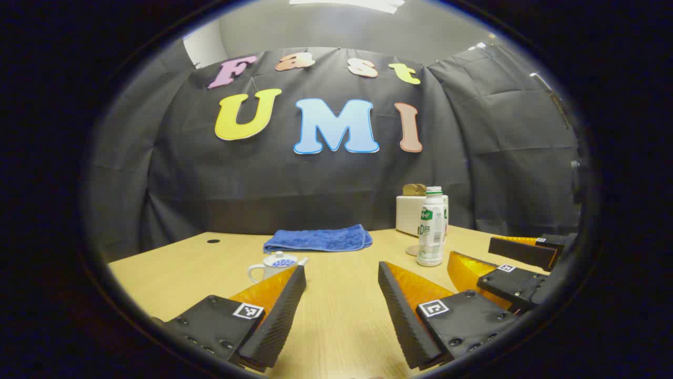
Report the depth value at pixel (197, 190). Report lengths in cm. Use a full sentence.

In camera coordinates, pixel (197, 190) has a depth of 64.1cm.

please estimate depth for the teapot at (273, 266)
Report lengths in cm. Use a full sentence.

The teapot at (273, 266) has a depth from the camera of 25.4cm.

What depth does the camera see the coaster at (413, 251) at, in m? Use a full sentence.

In camera coordinates, the coaster at (413, 251) has a depth of 0.441m.

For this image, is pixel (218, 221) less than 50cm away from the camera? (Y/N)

N

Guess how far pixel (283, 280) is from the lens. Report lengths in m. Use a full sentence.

In this image, the depth of pixel (283, 280) is roughly 0.112m.

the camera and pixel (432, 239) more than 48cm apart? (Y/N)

N

